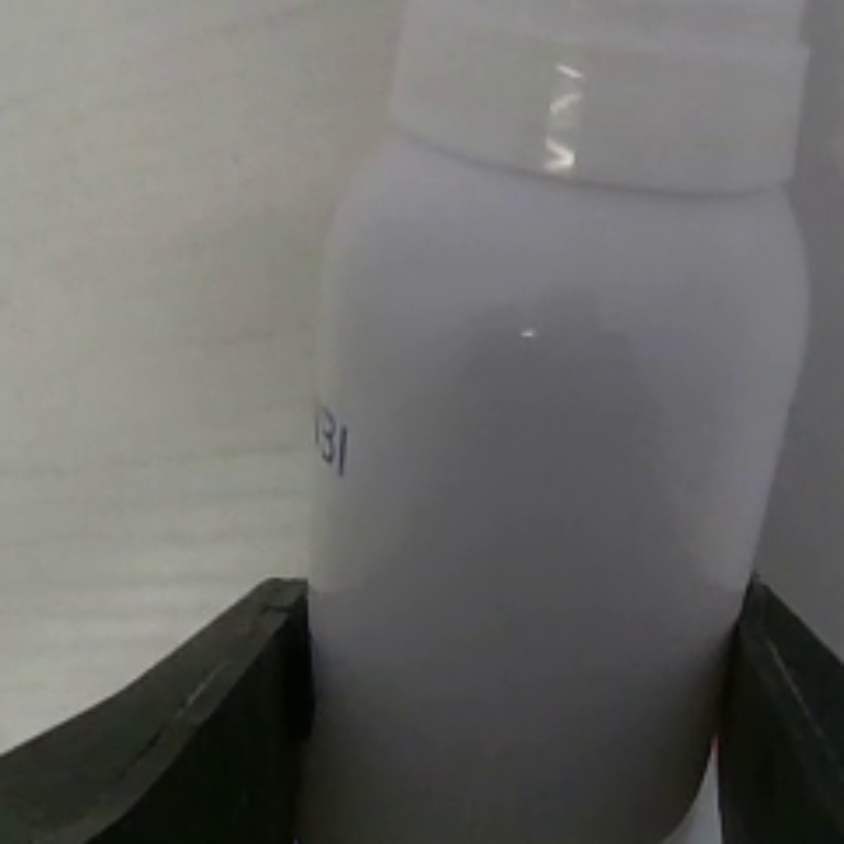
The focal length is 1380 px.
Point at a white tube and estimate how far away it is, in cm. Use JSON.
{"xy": [562, 330], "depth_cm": 10.9}
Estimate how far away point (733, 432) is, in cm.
11.8
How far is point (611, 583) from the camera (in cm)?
11.8
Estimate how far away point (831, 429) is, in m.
0.144
